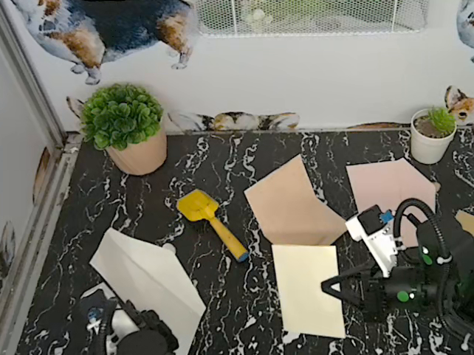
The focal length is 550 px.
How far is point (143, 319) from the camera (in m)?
0.747
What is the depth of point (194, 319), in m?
0.951
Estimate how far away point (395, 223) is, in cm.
73.4
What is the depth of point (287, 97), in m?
1.236
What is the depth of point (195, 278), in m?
1.003
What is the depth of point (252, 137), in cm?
124.0
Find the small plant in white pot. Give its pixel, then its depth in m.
(433, 128), 1.131 m
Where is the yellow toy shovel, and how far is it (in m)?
(198, 205), 1.089 m
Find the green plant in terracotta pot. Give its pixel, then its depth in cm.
(123, 121), 103.6 cm
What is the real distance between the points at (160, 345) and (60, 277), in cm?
45.8
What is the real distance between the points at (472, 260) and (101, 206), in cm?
76.1
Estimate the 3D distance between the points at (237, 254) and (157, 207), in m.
0.214
